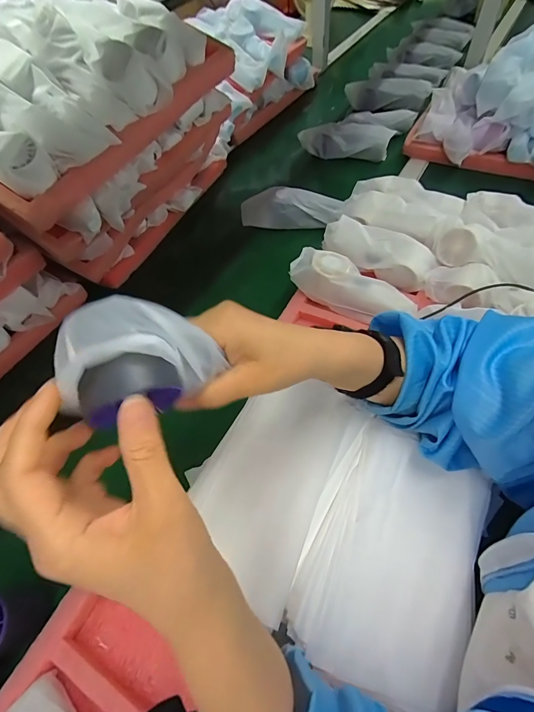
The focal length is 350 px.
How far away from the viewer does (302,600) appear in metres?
0.319

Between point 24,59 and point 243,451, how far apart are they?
57.4cm

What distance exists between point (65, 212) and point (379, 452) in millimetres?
499

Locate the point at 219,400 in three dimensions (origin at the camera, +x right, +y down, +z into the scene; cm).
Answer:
(-3.4, 3.2, 25.2)

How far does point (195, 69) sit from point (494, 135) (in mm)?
568

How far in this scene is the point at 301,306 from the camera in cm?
51.8

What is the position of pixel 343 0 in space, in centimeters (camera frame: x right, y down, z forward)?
(32.0, -149.3, 148.2)

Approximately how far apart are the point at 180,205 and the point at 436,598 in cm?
70.4

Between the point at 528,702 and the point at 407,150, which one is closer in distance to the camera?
the point at 528,702

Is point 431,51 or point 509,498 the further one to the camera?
point 431,51

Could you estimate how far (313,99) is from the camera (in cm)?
102.3

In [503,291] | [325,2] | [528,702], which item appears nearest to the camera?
[528,702]

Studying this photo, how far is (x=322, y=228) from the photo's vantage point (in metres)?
0.670

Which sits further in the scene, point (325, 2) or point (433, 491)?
point (325, 2)

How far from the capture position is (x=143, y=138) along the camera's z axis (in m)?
0.506

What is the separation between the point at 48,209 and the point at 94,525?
43.9 cm

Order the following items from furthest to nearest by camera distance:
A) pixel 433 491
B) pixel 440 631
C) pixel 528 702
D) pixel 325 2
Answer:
pixel 325 2
pixel 433 491
pixel 440 631
pixel 528 702

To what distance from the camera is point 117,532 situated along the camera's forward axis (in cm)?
16.6

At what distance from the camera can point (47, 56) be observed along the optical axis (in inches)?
18.26

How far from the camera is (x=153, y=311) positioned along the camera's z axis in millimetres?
200

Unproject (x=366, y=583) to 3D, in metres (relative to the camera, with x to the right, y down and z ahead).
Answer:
(0.092, 0.210, 0.327)

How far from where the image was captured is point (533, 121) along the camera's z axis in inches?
25.86

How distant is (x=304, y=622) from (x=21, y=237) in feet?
2.018
